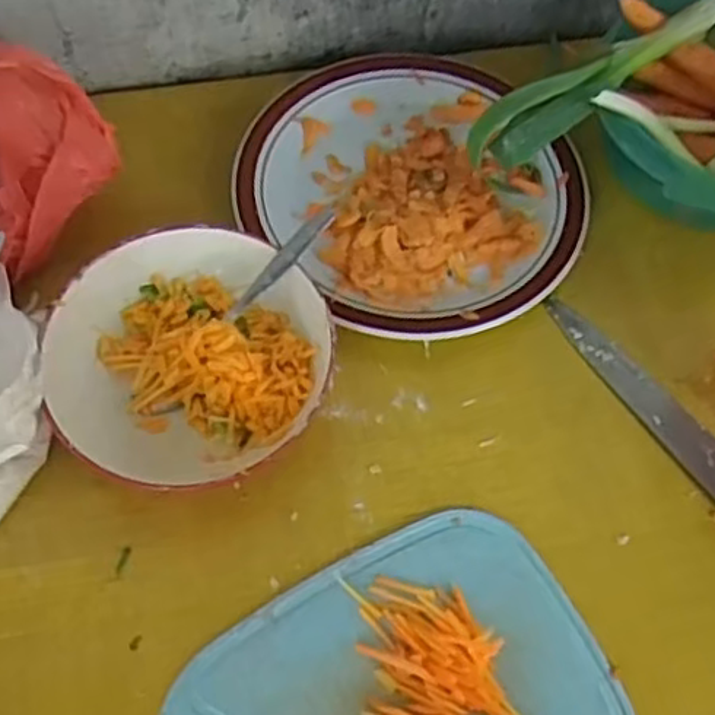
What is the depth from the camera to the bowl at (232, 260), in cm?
55.7
